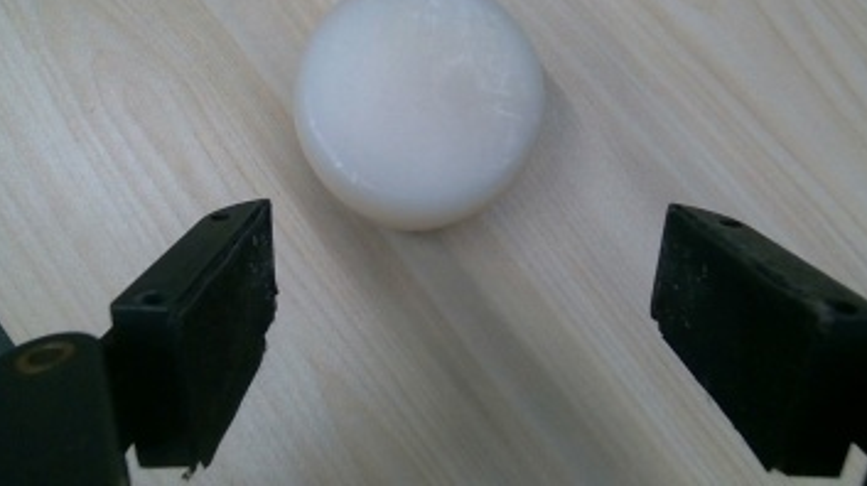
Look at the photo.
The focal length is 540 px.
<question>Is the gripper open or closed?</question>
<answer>It is open</answer>
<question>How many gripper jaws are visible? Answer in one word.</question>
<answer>Two</answer>
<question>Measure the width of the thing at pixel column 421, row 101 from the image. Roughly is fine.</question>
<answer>About 6 cm</answer>
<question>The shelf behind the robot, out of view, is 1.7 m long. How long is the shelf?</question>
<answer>The shelf is 1.7 m long.</answer>
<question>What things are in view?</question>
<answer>Round white object, black gripper jaws, wood-grain surface</answer>
